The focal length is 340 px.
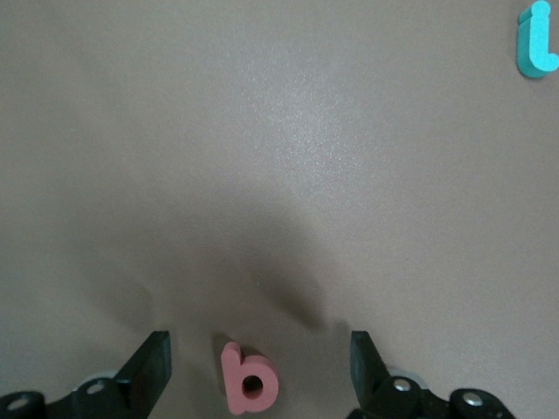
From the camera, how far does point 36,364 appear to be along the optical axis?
16.2cm

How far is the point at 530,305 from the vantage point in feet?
0.555

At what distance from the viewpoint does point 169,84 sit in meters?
0.158

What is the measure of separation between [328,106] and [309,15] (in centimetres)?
4.4

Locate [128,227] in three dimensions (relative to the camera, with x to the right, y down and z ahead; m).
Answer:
(-0.073, 0.007, 0.160)

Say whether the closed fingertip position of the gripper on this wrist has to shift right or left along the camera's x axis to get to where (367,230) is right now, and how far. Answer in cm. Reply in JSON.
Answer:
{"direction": "right", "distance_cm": 5.2}

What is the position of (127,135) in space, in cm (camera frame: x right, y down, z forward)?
(-7.3, -3.6, 15.8)

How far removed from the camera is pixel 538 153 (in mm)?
166

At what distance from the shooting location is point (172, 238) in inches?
6.37

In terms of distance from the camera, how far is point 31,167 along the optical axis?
15.7 cm

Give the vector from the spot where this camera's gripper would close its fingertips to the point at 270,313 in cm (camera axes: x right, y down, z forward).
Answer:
(0.4, -1.3, 0.1)

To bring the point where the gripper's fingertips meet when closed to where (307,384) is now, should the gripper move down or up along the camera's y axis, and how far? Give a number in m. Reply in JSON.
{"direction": "down", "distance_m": 0.023}

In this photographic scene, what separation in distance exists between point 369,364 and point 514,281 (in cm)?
9.9

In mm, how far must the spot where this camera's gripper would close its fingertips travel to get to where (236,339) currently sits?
12

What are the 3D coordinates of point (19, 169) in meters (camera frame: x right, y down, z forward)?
(-0.123, -0.020, 0.157)

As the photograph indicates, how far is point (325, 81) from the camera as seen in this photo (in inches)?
6.35

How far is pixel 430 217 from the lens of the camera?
0.166m

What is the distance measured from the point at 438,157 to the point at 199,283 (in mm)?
132

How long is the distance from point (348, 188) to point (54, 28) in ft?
0.510

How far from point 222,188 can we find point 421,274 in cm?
10.6

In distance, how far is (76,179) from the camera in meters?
0.158

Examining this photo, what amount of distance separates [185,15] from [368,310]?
166 millimetres
